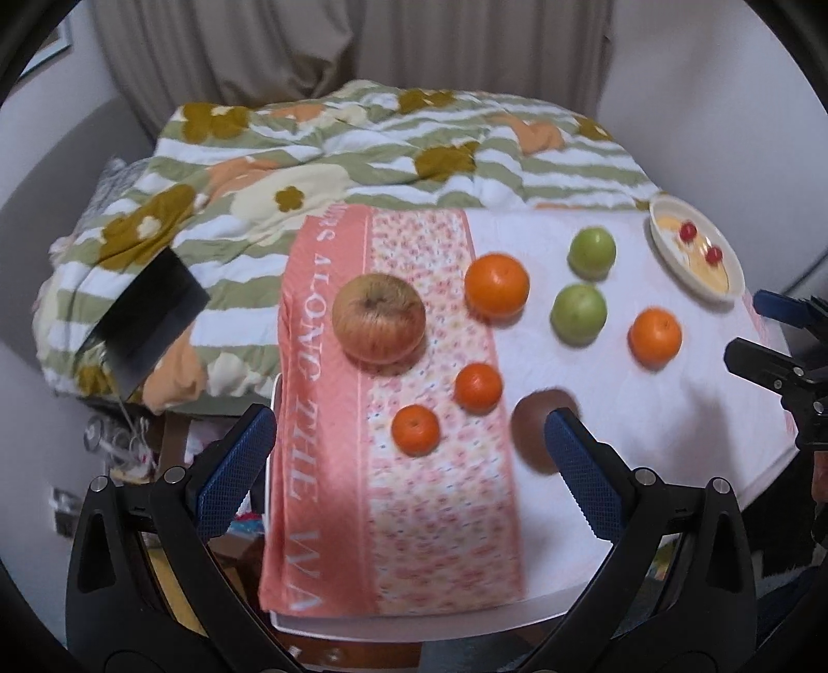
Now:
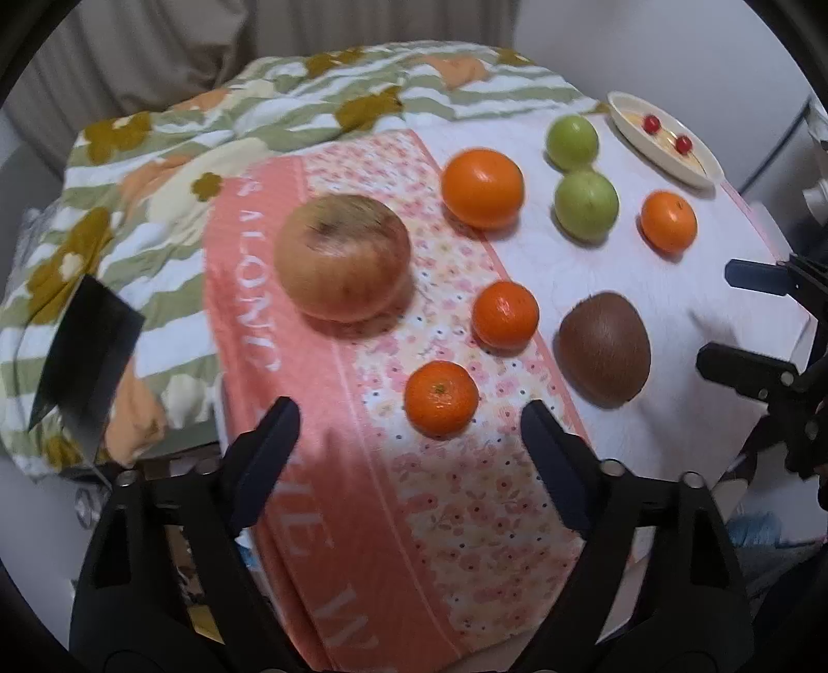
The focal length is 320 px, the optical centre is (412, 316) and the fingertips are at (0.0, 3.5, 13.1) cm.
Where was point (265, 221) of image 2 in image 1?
[331, 268]
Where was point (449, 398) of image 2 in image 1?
[418, 431]
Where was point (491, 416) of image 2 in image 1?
[448, 452]
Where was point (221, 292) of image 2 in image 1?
[290, 315]
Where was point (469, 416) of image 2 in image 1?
[432, 447]
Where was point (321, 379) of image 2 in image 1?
[344, 394]
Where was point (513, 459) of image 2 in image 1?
[454, 485]
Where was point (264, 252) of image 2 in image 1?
[326, 294]
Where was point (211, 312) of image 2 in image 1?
[280, 328]
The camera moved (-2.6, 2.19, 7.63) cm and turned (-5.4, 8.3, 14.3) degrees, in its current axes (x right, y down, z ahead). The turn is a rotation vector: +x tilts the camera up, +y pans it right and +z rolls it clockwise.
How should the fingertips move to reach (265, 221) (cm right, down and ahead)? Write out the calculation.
Same point in image 1: (331, 268)
Lens distortion: too large to triangulate
Depth by eye ≈ 21.3 cm
Right of the camera ≈ -11.0 cm
Down from the camera ≈ -7.1 cm
Offset = (right, down, depth) - fingertips = (-11.0, -7.1, 21.3) - (0.0, 3.5, 13.1) = (-11.0, -10.6, 8.2) cm
Would the fingertips close on that exact spot? no
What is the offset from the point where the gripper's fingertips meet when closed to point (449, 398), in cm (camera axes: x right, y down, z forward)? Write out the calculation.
Same point in image 1: (418, 431)
Lens distortion: small
Corrected for the turn = (418, 431) rotated by (5.4, -8.3, -14.3) degrees = (396, 399)
Shift in x = 396 - 449 = -53 px
Pixels from centre = 396 - 412 = -16 px
Depth = (focal length · move right - pixels from centre · move ahead) / shift = (320 · (-2.6) - (-16) · 7.63) / (-53) = (-832 - (-122.08)) / (-53) = -709.92 / (-53) = 13.4 cm
Right of the camera = (x - centre x) · depth / focal length = (449 - 412) · 13.4 / 320 = 1.5 cm
Down from the camera = (y - centre y) · depth / focal length = (398 - 316) · 13.4 / 320 = 3.4 cm
Offset = (right, down, depth) - fingertips = (1.5, 3.4, 13.4) - (0.0, 3.5, 13.1) = (1.5, -0.1, 0.3) cm
Would the fingertips close on that exact spot? yes
